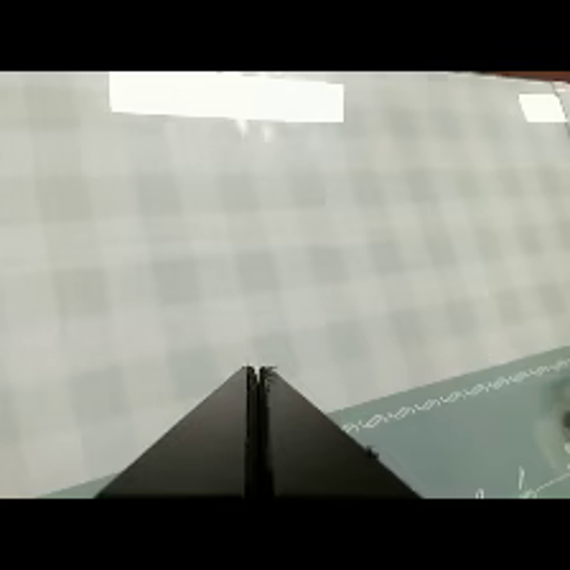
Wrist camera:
closest to lens, the spot at pixel (479,92) or the spot at pixel (24,151): spot at pixel (24,151)
depth reading for the spot at pixel (433,466) (centimeters): 55.1
viewer distance to the spot at pixel (311,332) (centimeters): 52.8
camera-to-spot at pixel (479,469) distance (centimeters): 57.4
Euclidean distance the spot at pixel (433,466) to the spot at pixel (80,339) (centimeters): 33.0
